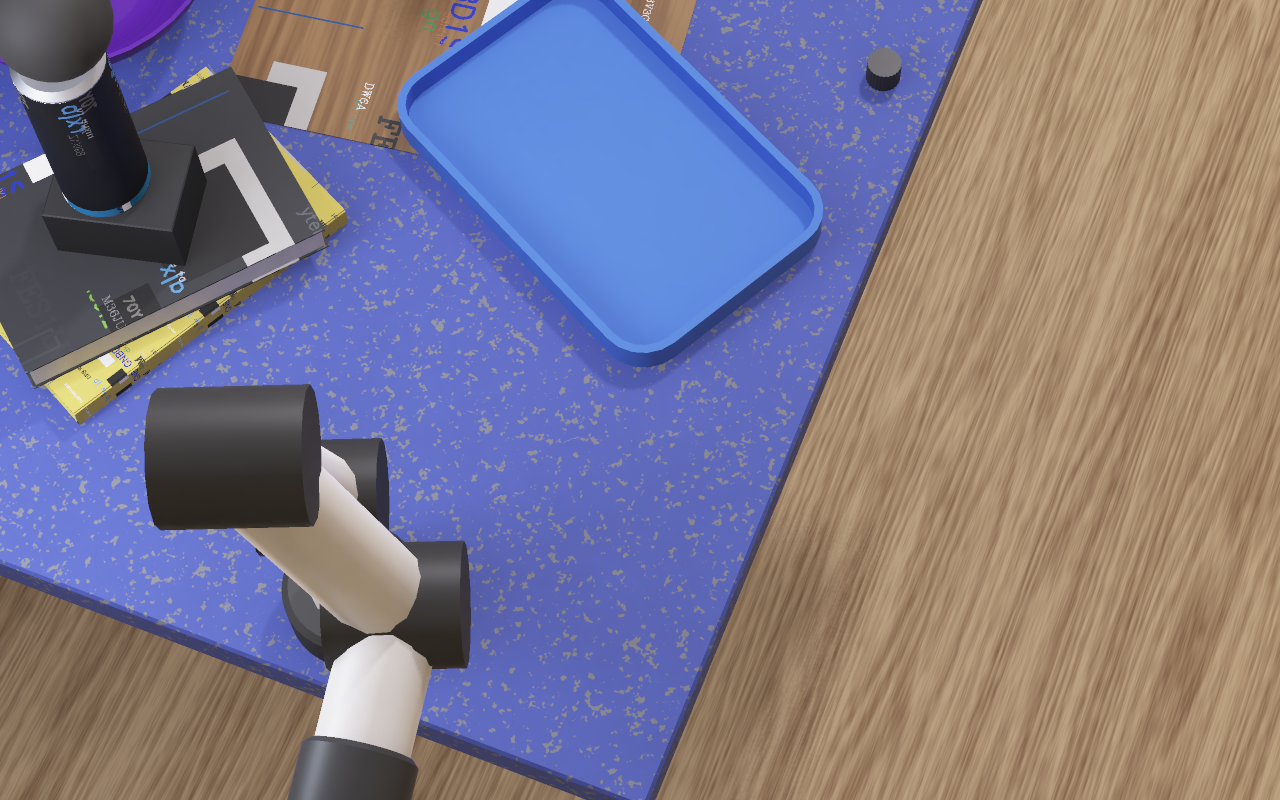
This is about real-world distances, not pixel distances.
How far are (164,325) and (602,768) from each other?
382 millimetres

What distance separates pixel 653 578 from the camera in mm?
1507

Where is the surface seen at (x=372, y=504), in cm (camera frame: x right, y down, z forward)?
(-13.7, 5.4, 133.2)

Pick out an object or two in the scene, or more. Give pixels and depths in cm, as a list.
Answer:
- book [144, 297]: 155.3 cm
- can [88, 139]: 144.7 cm

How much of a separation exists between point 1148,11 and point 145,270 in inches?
53.83

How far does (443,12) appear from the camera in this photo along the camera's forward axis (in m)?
1.679

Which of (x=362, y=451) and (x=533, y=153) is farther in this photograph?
(x=533, y=153)

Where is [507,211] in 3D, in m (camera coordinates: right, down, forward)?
(-0.082, -0.117, 1.610)

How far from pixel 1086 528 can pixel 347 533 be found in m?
1.346

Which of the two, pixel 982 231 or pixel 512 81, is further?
pixel 982 231

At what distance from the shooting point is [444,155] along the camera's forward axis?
1629 millimetres

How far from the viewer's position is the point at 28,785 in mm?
2296

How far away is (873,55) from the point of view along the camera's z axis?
163.8 centimetres

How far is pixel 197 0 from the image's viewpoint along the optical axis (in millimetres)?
1688

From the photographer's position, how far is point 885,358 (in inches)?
96.72

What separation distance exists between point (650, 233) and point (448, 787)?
83.4 cm

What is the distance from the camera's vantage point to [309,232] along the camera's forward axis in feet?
5.148
